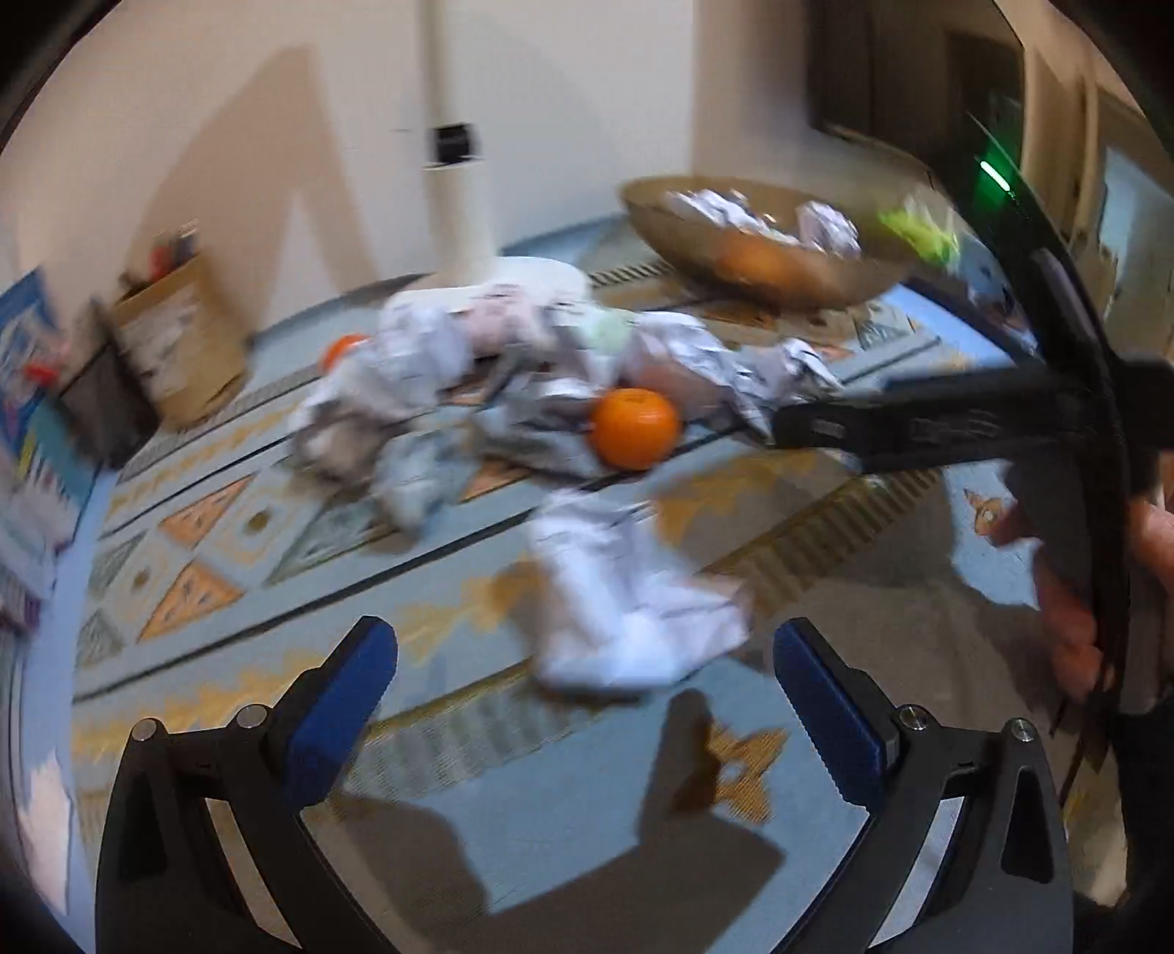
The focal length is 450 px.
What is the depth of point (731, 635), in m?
0.135
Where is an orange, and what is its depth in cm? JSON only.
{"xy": [637, 425], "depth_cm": 18.2}
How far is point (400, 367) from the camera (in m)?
0.197
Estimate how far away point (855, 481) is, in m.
0.192
